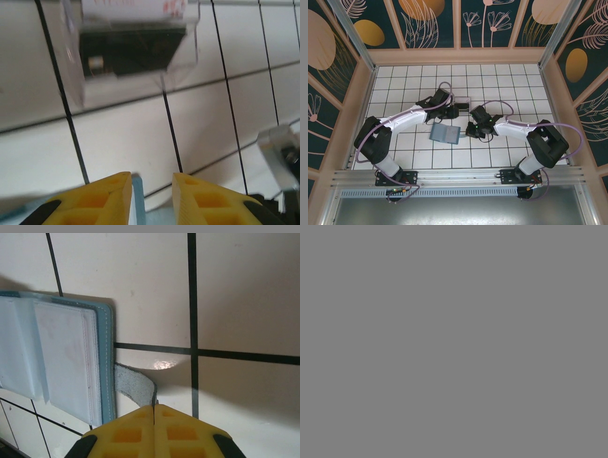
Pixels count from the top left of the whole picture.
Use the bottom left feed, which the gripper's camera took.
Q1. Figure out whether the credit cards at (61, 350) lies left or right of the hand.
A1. left

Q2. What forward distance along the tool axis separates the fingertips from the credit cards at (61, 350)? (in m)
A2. 0.053 m

